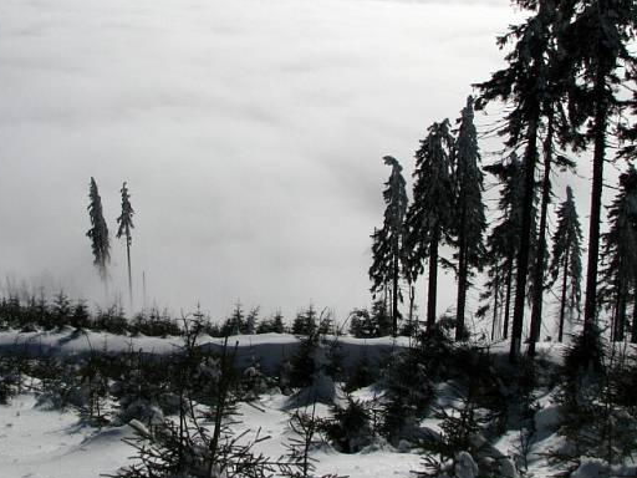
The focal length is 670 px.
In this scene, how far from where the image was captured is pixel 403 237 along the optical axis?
125 feet

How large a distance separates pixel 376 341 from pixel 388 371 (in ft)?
24.2

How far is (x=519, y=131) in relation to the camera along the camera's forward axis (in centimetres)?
2205

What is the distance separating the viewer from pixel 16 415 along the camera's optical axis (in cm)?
1281

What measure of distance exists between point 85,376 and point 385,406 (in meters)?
7.44

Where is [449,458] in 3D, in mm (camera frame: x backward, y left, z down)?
(-7946, -1459, 2460)

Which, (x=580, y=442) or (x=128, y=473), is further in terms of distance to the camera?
(x=580, y=442)

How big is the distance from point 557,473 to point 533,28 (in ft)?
47.5

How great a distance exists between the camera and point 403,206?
38621 millimetres

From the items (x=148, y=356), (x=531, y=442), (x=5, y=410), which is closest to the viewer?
(x=531, y=442)

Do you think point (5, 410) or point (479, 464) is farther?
point (5, 410)

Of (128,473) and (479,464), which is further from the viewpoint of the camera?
(479,464)

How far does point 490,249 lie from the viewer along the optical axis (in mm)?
46820

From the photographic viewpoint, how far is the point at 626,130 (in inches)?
847

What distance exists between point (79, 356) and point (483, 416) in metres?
14.0

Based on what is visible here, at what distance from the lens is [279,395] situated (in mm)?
15748

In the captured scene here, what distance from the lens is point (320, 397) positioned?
14124 millimetres

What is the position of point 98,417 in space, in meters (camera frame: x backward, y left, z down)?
(-11.72, 3.85, 3.12)

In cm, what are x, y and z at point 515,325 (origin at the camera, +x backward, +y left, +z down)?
(-2275, -635, 276)

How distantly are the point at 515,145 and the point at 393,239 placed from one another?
57.3 ft

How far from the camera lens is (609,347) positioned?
53.8 ft

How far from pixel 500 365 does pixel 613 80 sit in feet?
29.5

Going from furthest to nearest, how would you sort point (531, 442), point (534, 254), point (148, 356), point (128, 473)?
point (534, 254)
point (148, 356)
point (531, 442)
point (128, 473)
